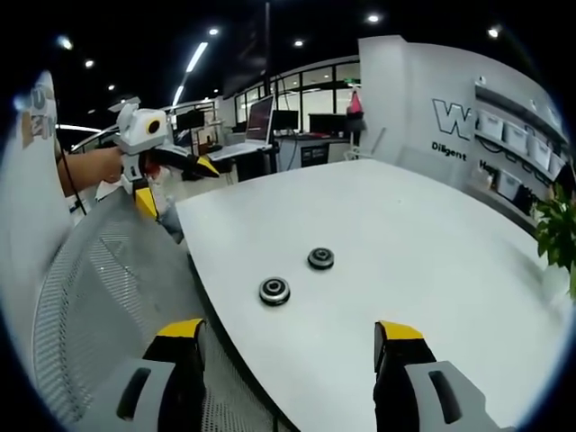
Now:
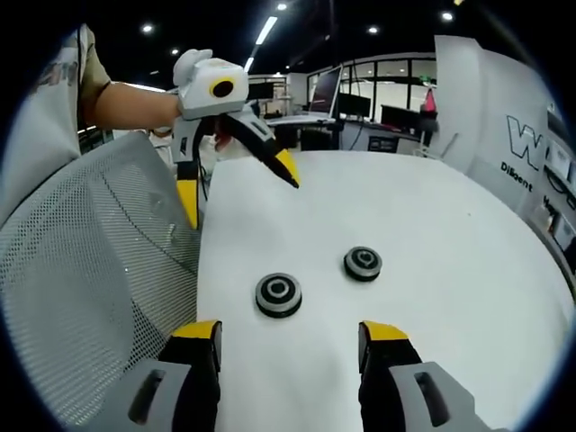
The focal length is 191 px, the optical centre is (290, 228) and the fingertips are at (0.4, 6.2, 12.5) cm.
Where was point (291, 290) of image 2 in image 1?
[282, 286]
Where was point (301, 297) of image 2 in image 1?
[289, 289]
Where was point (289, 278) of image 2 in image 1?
[278, 279]
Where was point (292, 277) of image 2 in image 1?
[280, 278]
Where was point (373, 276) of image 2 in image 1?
[330, 264]
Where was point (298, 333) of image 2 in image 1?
[292, 316]
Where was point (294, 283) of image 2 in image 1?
[283, 281]
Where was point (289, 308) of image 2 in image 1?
[283, 298]
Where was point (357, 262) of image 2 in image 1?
[317, 258]
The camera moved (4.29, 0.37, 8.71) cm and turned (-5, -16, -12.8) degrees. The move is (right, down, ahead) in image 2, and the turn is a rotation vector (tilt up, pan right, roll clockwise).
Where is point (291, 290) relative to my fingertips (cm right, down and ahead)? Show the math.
In image 1: (282, 286)
Lens distortion: small
With the camera's turn undone = (282, 286) rotated by (5, 16, 12.8) degrees = (324, 272)
Parallax in x = 324 - 291 = 33 px
Pixels from centre = 324 - 290 = 34 px
Depth = (focal length * move right - pixels from centre * move ahead) / parallax = (191 * 4.29 - 34 * 8.71) / 33 = (819.39 - 296.14) / 33 = 523.25 / 33 = 15.9 cm
Right of the camera ≈ 0.1 cm
Down from the camera ≈ 5.3 cm
Offset = (right, down, depth) - fingertips = (0.1, 5.3, 15.9) - (0.4, 6.2, 12.5) = (-0.3, -0.9, 3.4) cm
Between the fingers? no
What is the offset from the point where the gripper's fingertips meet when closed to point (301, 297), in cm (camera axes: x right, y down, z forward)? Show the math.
In image 1: (289, 289)
Lens distortion: too large to triangulate
Depth ≈ 16.8 cm
Right of the camera ≈ 1.1 cm
Down from the camera ≈ 6.4 cm
Offset = (right, down, depth) - fingertips = (1.1, 6.4, 16.8) - (0.4, 6.2, 12.5) = (0.7, 0.2, 4.3) cm
Between the fingers? no
